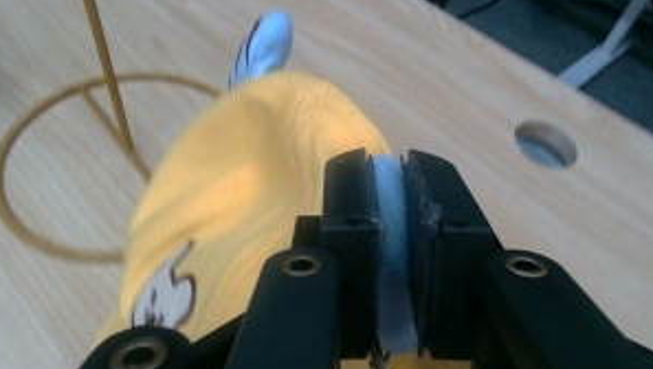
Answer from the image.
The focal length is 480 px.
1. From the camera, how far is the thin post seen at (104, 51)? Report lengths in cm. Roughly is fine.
25
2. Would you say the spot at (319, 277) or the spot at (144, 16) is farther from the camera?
spot at (144, 16)
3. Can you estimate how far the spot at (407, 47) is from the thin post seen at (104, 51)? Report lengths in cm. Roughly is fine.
27
